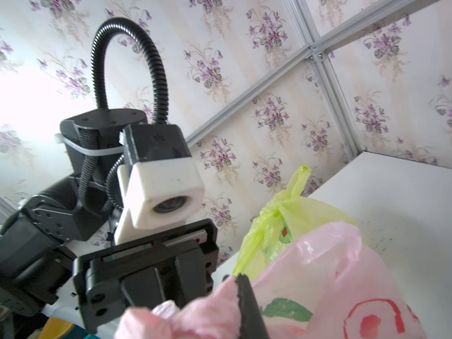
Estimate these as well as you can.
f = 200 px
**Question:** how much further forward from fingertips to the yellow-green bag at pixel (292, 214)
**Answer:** 24.2 centimetres

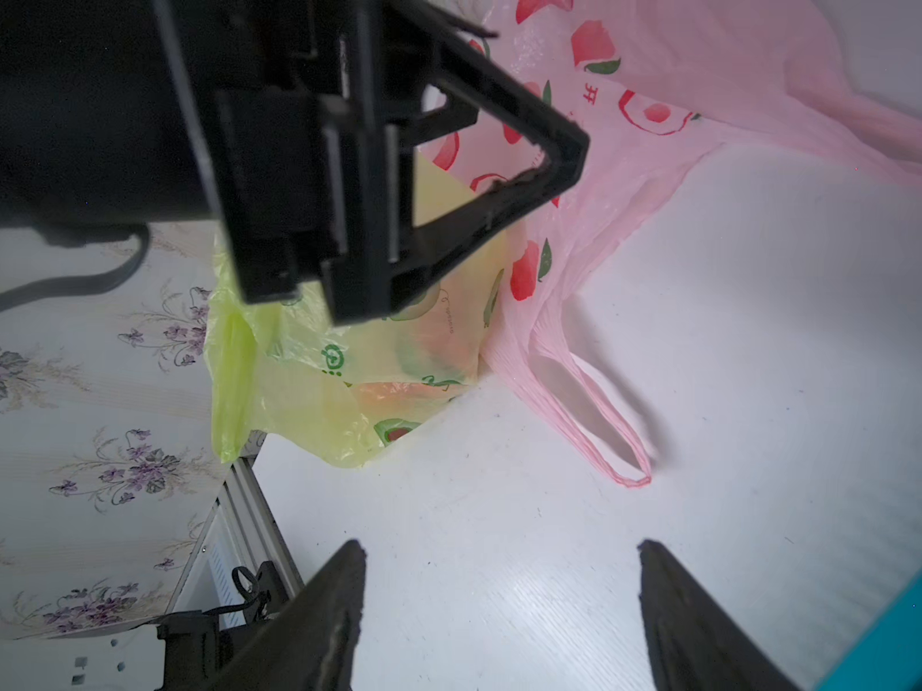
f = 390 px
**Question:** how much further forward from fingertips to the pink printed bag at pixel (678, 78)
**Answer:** 31.2 centimetres

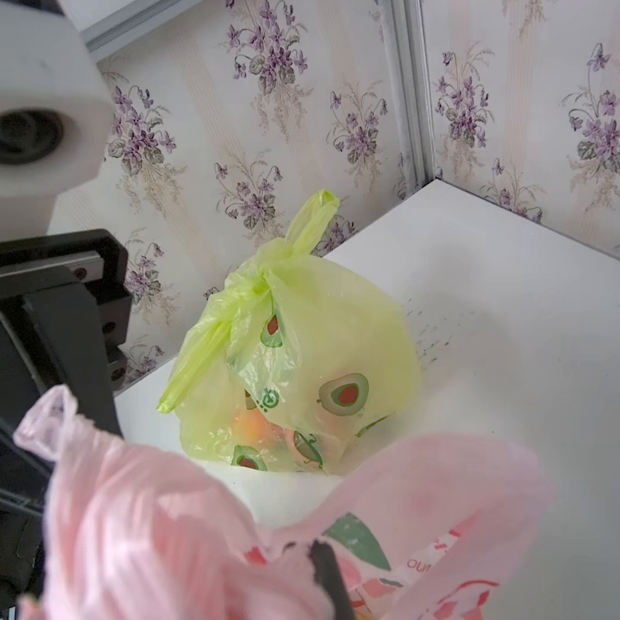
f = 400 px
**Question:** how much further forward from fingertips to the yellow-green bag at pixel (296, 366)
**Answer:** 24.5 centimetres

